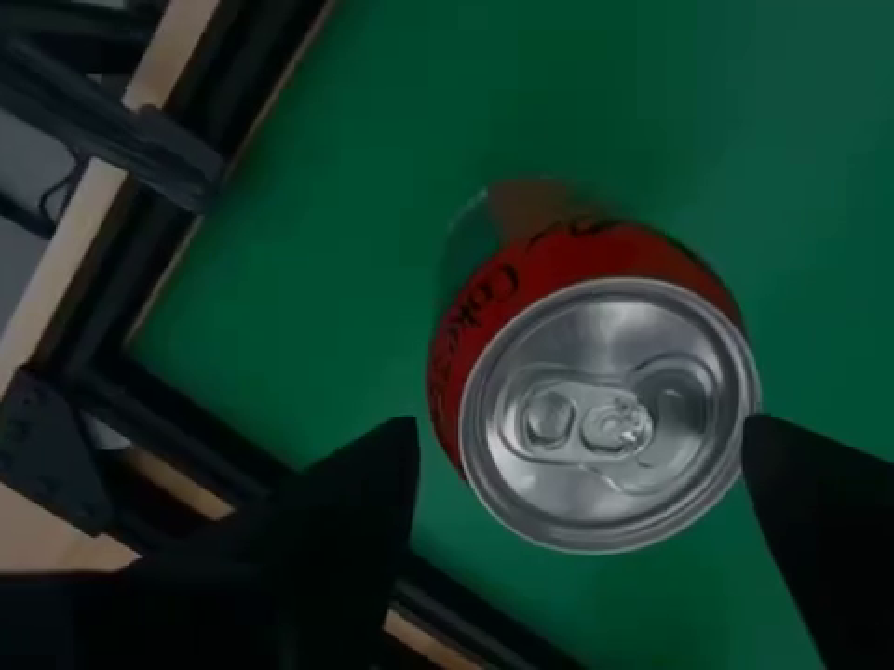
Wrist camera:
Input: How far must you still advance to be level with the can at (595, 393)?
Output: Approximately 0.008 m
